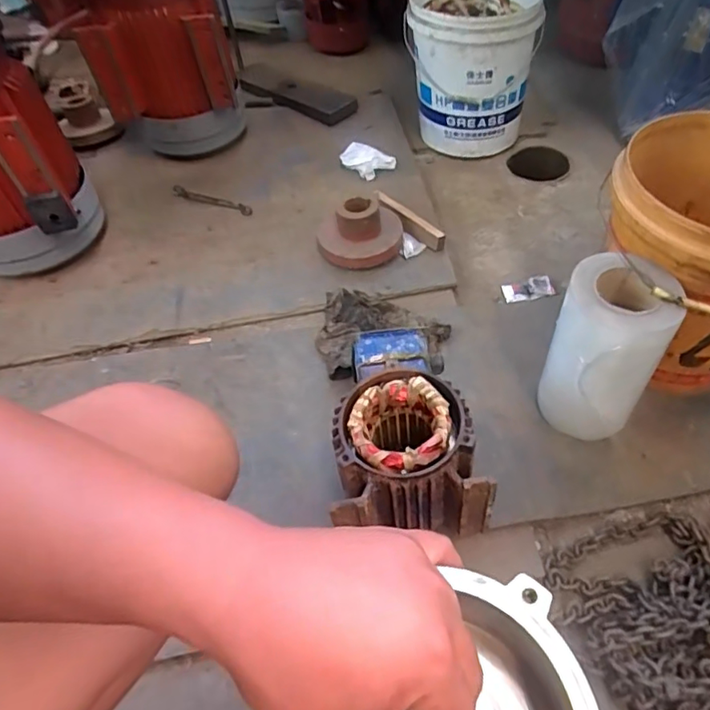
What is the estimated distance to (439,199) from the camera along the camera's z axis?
117.9cm

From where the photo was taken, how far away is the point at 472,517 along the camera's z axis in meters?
0.627

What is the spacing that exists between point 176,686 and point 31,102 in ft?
3.131

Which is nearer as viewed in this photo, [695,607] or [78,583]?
[78,583]

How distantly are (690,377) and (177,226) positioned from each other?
40.36 inches

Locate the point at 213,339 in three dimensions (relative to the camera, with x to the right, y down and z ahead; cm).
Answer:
(-24.2, -3.1, 99.2)

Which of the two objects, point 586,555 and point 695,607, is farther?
point 586,555

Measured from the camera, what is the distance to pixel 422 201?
116.8 cm

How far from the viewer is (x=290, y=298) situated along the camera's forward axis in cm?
101.2

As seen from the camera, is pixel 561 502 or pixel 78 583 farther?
pixel 561 502

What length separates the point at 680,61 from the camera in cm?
101.6

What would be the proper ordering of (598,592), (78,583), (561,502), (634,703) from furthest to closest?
(561,502) > (598,592) > (634,703) > (78,583)

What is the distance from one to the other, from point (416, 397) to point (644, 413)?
38.7cm

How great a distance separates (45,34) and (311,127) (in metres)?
1.038

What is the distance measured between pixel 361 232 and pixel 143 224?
518mm

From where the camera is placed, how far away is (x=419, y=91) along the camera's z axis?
117.3 centimetres

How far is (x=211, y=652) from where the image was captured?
25.3 cm

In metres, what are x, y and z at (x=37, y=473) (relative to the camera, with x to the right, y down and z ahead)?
(-0.155, 0.057, 0.297)

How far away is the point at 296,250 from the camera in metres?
1.101

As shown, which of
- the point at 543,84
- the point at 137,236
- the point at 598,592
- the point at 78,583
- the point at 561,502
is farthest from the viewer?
the point at 543,84

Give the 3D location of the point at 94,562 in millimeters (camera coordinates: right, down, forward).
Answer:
(-115, 92, 269)

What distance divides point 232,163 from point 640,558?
1.134 m

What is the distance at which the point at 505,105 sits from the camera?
3.714 ft
